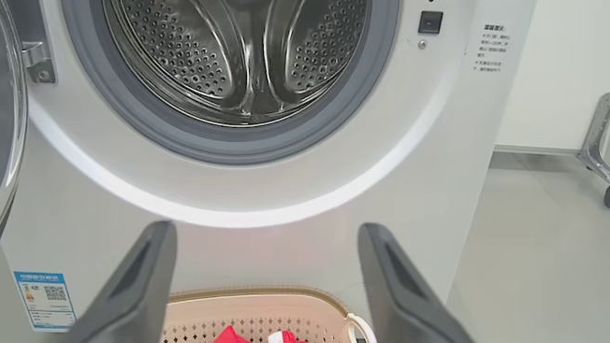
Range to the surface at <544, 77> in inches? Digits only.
46.7
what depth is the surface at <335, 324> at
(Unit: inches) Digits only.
22.7
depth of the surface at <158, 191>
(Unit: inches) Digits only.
21.5
